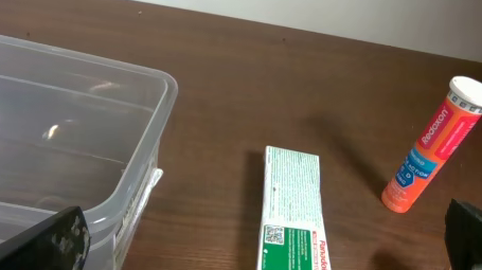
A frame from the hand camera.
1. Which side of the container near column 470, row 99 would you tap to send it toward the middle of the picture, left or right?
right
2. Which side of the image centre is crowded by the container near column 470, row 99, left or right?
right
